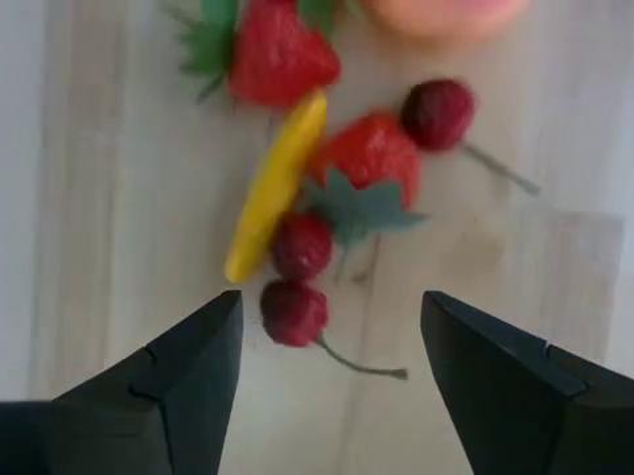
[INFO] range to point (300, 280) (metres): 0.134
[INFO] range to point (13, 310) (metres): 0.141
[INFO] range to point (177, 52) (metres): 0.139
[INFO] range to point (481, 277) (metres): 0.154
[INFO] range to point (328, 201) (metres): 0.128
[INFO] range to point (371, 120) (metres): 0.125
[INFO] distance from point (300, 280) to point (177, 52) (metres): 0.084
[INFO] point (563, 363) range from camera (metres): 0.070
